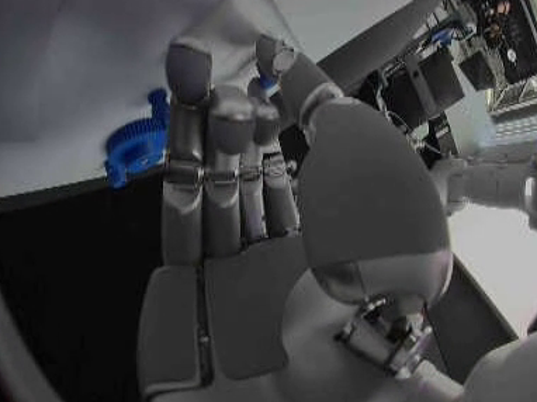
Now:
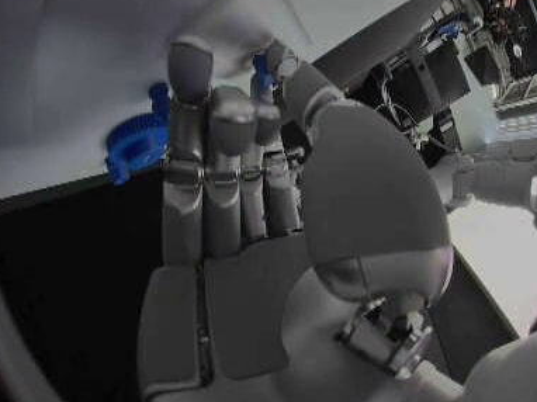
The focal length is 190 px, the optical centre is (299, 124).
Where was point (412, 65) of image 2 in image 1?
[407, 72]
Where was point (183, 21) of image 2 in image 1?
[181, 32]
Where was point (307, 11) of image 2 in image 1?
[297, 22]
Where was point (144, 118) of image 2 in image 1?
[143, 123]
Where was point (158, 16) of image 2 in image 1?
[158, 27]
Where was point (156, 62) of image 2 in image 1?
[156, 68]
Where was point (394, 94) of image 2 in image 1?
[389, 102]
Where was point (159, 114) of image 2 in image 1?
[158, 119]
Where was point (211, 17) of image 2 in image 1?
[207, 28]
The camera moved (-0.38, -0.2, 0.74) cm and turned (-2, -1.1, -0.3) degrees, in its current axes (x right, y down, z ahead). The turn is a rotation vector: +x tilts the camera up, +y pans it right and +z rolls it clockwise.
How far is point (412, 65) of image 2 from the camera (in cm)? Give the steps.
Match in image 1: (407, 72)
Lens distortion: too large to triangulate
Depth: about 104.5 cm
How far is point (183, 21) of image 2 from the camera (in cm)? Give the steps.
Match in image 1: (181, 32)
Lens distortion: too large to triangulate
Depth: about 8.2 cm
